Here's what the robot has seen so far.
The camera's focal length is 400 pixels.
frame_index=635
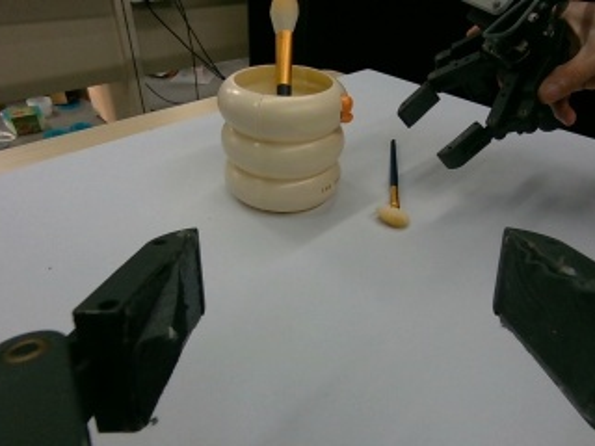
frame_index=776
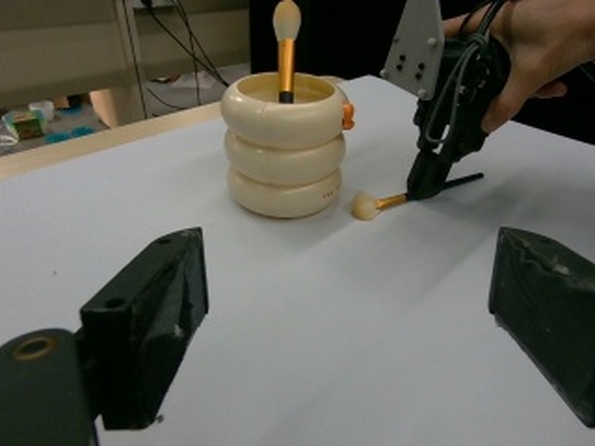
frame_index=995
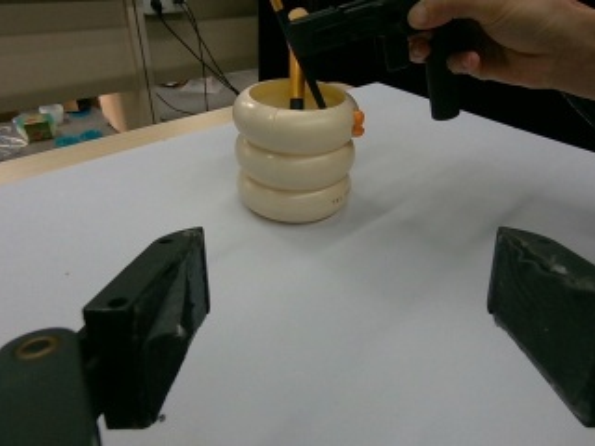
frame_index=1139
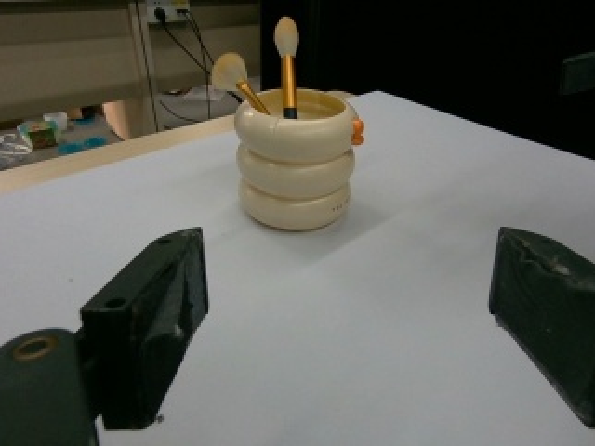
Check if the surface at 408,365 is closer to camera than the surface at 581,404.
no
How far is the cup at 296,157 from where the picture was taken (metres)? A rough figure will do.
0.30 meters
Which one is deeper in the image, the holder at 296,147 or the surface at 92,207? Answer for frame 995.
the surface at 92,207
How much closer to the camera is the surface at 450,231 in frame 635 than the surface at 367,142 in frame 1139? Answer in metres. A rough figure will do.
0.19 meters
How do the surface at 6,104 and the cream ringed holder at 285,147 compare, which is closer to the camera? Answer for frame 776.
the cream ringed holder at 285,147
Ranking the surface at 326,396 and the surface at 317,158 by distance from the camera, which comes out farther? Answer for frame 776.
the surface at 317,158
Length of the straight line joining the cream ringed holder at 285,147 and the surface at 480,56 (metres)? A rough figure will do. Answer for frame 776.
0.15 meters
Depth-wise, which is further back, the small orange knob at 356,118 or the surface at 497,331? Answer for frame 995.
the small orange knob at 356,118
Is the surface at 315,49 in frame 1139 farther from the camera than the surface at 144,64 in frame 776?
no
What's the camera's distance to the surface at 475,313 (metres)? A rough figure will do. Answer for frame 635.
0.26 meters
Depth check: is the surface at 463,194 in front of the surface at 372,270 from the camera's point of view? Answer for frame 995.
no
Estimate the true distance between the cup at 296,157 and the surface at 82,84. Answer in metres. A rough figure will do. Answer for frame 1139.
1.56 meters
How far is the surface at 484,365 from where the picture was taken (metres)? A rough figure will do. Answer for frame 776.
0.23 meters
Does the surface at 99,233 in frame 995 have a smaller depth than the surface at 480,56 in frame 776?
no
